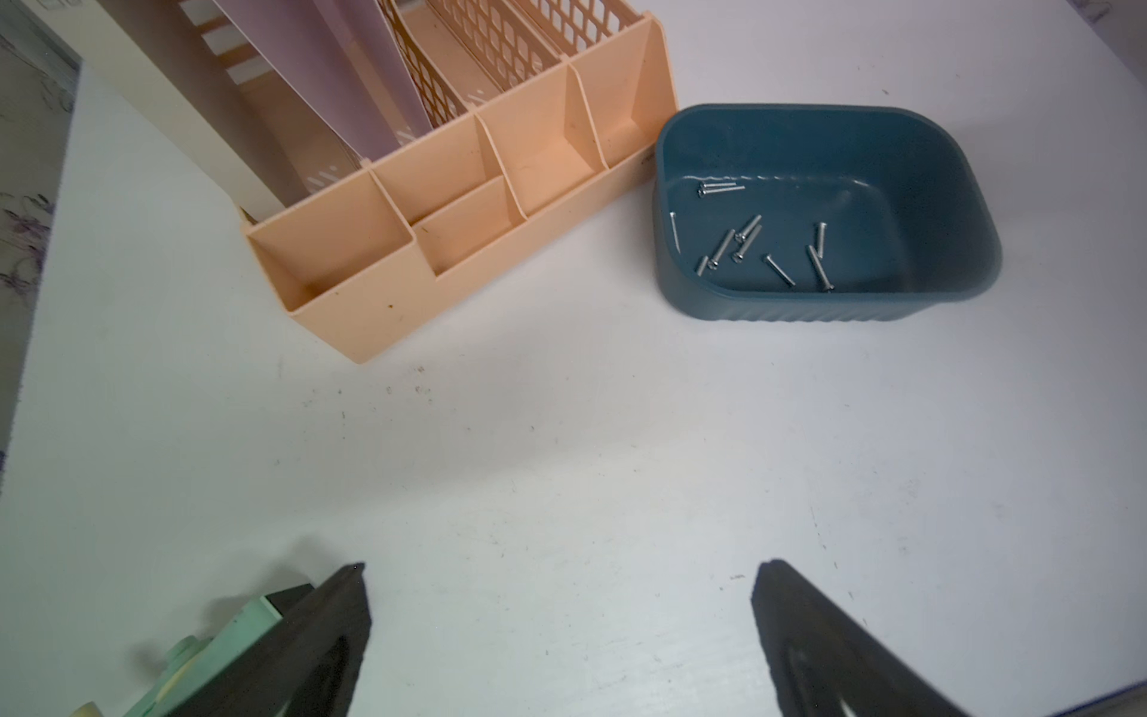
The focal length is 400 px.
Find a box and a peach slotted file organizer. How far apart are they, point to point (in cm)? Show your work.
Box: pixel (806, 309), depth ≈ 29.8 cm
Peach slotted file organizer: pixel (386, 311), depth ≈ 27.5 cm
Gap in the image plane ≈ 30.1 cm
Depth gap = 29.8 - 27.5 = 2.3 cm
Total distance = sqrt(gap in the image plane^2 + depth gap^2) = sqrt(30.1^2 + 2.3^2) = 30.2 cm
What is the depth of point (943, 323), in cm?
34.1
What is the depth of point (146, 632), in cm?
25.5
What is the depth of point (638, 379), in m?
0.316
